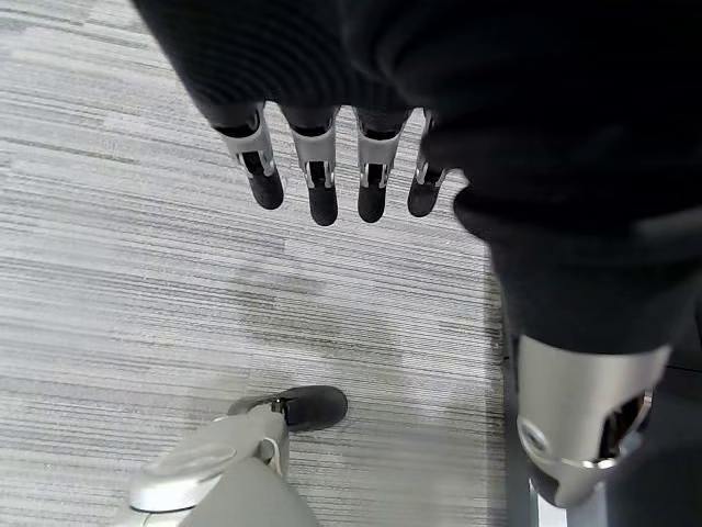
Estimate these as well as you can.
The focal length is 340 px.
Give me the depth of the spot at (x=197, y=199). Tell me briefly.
It's roughly 22.8 in from the lens.

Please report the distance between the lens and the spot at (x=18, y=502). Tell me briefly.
I'd say 17.7 in.

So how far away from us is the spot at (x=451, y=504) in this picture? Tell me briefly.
21.6 in.

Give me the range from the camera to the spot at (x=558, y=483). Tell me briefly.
It's about 3.1 in away.

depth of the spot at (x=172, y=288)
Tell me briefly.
About 21.3 in from the camera.

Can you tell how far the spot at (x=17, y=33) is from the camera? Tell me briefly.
I'd estimate 22.7 in.

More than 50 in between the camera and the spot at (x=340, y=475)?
No.

